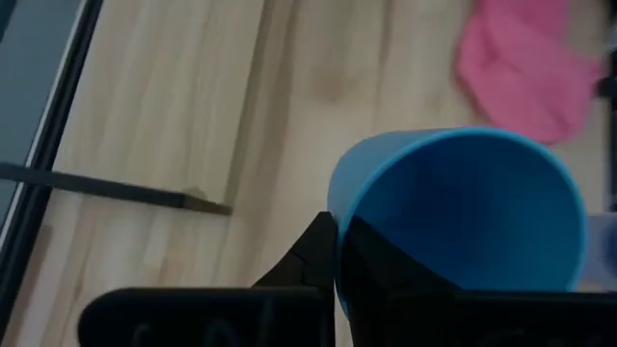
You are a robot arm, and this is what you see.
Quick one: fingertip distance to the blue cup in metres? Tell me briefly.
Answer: The straight-line distance between the gripper tips and the blue cup is 0.070 m.
